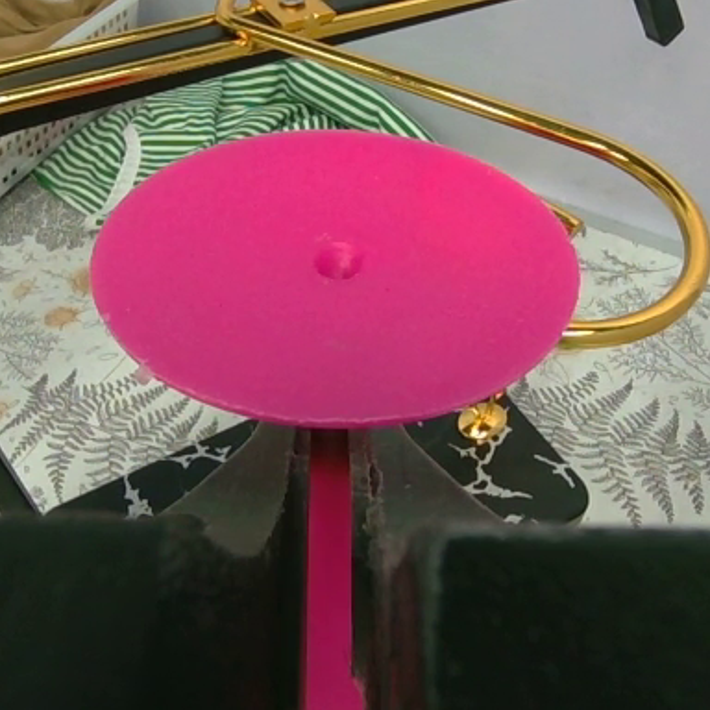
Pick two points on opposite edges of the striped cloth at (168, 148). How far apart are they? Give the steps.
True size ~ 29.1 cm
Edge pixels: (39, 182), (378, 94)
Apparent size = sqrt((378 - 39)**2 + (182 - 94)**2) = 350 px
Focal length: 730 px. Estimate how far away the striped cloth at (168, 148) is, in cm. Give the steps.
Distance = focal length * true size / apparent size = 730 * 29.1 / 350 = 60.7 cm
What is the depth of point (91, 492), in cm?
38.6
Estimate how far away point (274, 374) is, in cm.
9.6
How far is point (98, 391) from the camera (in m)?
0.455
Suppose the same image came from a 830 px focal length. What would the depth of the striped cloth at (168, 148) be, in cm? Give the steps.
Distance = focal length * true size / apparent size = 830 * 29.1 / 350 = 69.0 cm
